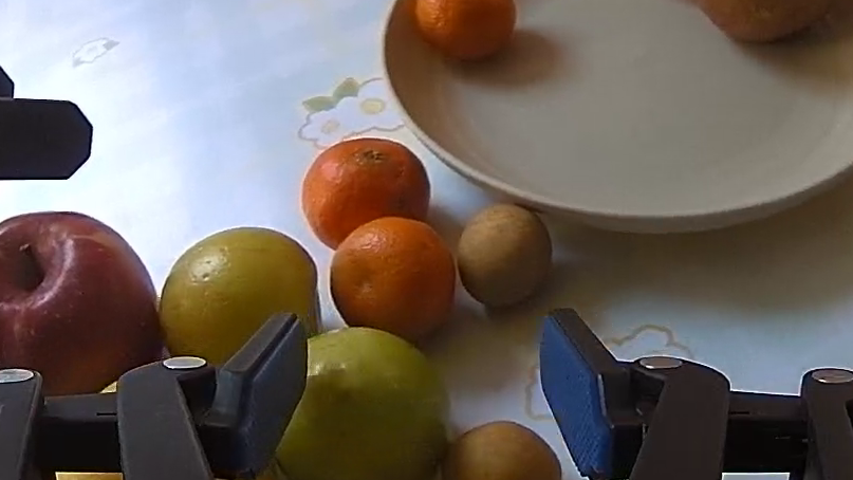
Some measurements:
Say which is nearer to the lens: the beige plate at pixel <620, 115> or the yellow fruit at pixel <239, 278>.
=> The nearer one is the yellow fruit.
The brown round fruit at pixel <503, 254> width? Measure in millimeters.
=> Looks like 27 millimeters.
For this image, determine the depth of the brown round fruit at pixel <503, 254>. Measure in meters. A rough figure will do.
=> Close to 0.22 meters.
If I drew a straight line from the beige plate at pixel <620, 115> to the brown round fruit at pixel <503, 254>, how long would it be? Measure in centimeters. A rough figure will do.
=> ~8 centimeters
